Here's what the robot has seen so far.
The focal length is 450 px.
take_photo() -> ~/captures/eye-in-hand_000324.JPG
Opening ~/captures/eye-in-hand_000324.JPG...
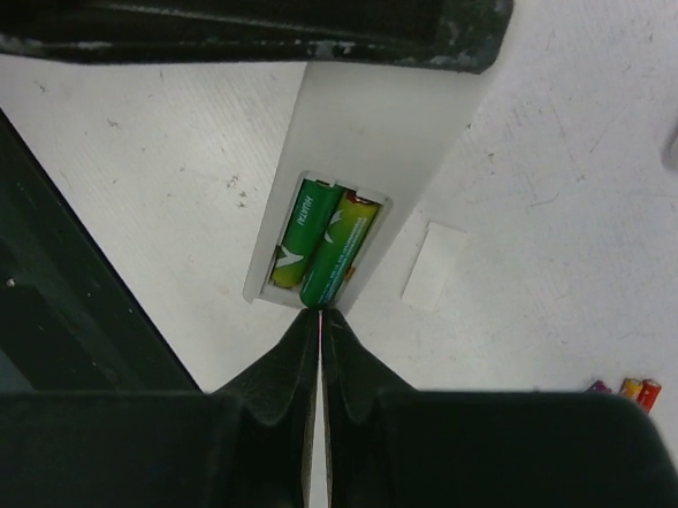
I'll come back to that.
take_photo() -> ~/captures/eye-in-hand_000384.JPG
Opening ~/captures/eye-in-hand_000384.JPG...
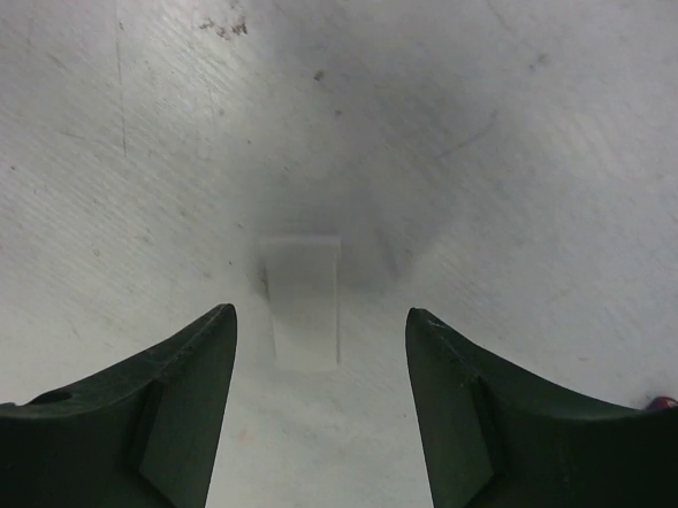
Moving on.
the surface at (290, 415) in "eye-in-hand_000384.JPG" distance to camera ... 205 millimeters
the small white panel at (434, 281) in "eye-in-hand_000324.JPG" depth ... 312 millimeters
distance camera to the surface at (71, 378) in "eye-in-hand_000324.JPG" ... 373 millimeters
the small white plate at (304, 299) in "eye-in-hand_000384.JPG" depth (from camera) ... 166 millimeters
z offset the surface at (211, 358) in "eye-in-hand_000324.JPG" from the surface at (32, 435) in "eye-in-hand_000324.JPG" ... 323 millimeters
